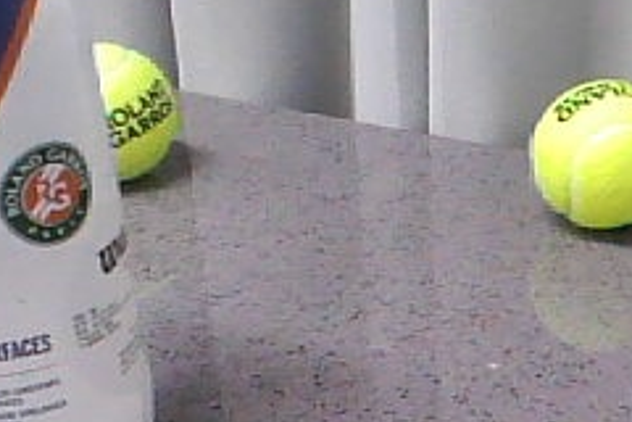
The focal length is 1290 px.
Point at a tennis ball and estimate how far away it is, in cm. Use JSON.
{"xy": [606, 146], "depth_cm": 56.2}
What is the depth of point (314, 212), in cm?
62.0
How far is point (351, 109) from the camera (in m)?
0.740
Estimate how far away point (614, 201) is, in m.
0.570
